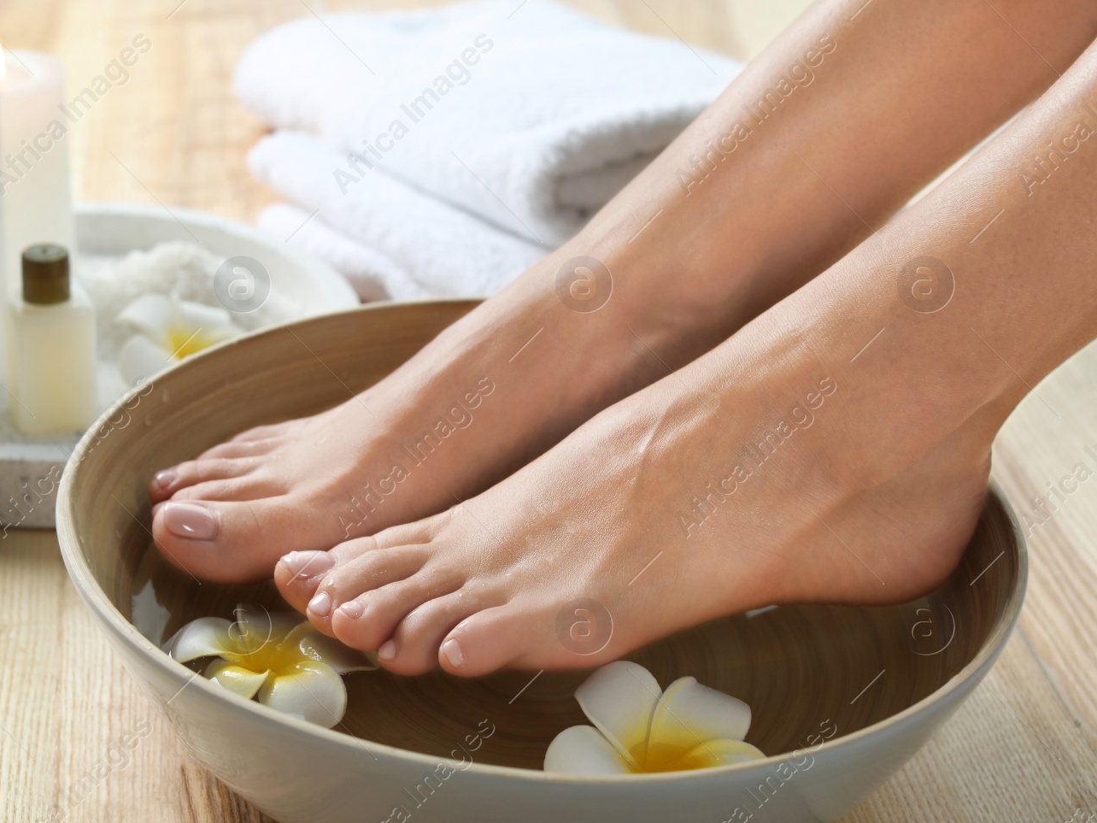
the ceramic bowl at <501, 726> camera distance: 66.3 centimeters
